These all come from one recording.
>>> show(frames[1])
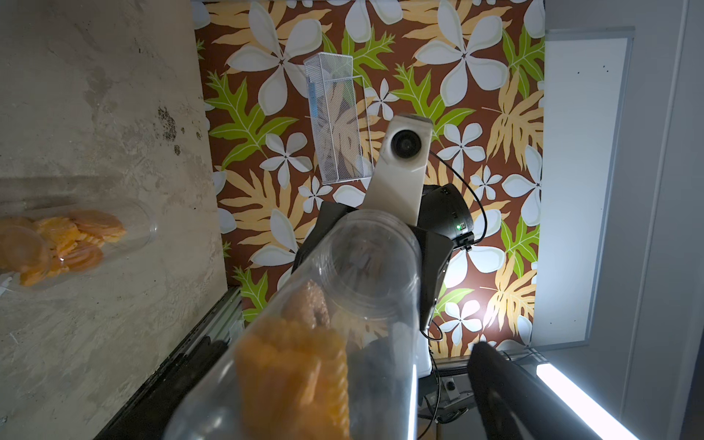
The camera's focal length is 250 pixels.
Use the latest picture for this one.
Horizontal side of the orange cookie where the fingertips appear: right
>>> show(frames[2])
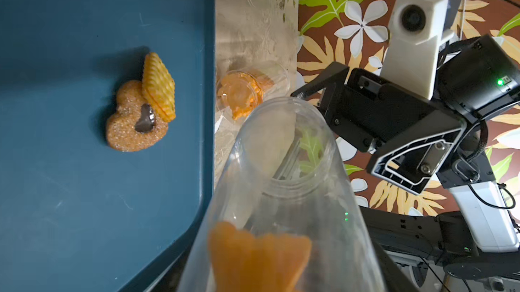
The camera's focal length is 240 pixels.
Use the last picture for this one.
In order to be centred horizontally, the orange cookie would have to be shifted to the right.
